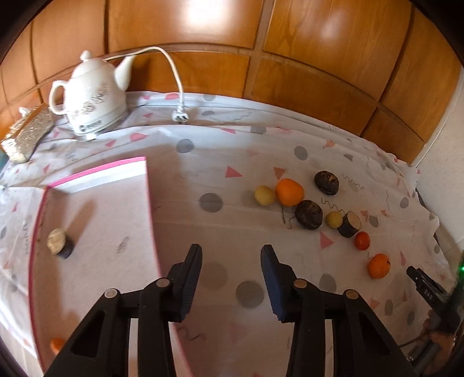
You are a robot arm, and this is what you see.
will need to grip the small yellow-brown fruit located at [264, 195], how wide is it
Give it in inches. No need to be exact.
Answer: About 1 inch
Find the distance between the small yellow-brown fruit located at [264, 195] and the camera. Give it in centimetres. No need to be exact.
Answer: About 23 centimetres
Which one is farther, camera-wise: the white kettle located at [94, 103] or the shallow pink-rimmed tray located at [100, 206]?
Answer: The white kettle
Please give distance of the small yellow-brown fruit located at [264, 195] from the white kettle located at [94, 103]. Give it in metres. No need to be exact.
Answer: About 0.35 metres
